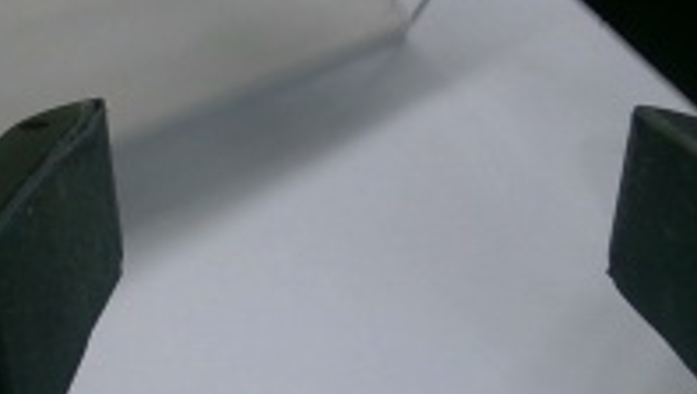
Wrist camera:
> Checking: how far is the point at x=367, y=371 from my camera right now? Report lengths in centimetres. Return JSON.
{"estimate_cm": 32.6}
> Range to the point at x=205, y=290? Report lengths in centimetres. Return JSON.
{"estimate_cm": 31.3}
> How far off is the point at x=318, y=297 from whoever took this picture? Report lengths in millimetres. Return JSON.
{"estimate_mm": 336}
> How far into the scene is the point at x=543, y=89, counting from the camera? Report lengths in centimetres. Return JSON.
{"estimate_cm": 51.2}
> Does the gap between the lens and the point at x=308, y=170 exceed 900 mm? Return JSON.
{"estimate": false}
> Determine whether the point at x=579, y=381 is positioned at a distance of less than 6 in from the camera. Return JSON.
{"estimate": false}
